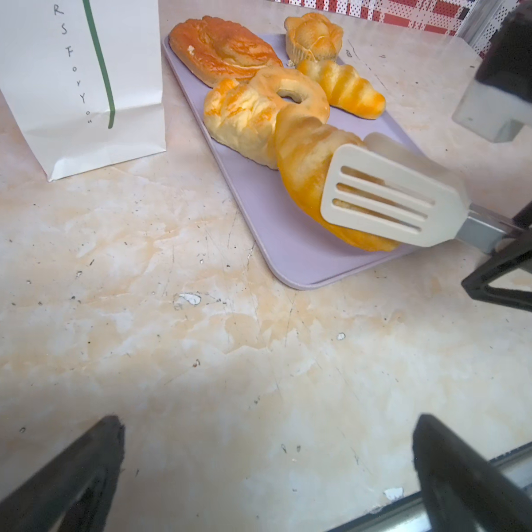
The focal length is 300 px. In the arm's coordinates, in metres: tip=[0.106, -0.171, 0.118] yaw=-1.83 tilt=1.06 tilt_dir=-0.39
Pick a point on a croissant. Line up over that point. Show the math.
Croissant: at (350, 93)
Where the gripper would land: (221, 454)
Error right in the image: about 0.139 m
Error up in the image: about 0.385 m
Image right, in the arm's axes = (cos(yaw), sin(yaw)) = (cos(-1.83), sin(-1.83)) = (-0.256, -0.967)
Image up, in the arm's axes = (-sin(yaw), cos(yaw)) = (0.967, -0.256)
Move = error right * image right + error up * image up = 0.139 * (-0.256, -0.967) + 0.385 * (0.967, -0.256) = (0.337, -0.233) m
Target = tip + move = (0.106, -0.171) + (0.337, -0.233) = (0.443, -0.404) m
Distance to move = sqrt(0.337^2 + (-0.233)^2) = 0.410 m
Lined up before the move (within 0.02 m)? 0.410 >= 0.02, so no
